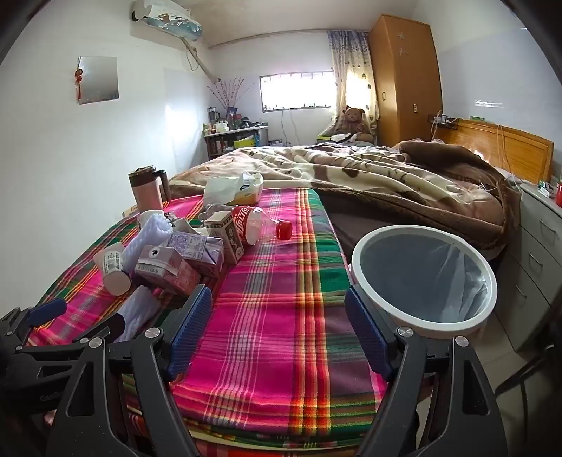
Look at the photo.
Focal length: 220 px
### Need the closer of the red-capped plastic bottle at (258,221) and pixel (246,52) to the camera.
red-capped plastic bottle at (258,221)

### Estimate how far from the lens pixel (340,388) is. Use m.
0.138

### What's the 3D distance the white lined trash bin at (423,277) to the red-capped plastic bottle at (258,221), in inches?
12.8

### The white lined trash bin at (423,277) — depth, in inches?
13.3

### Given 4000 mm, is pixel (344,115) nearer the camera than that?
Yes

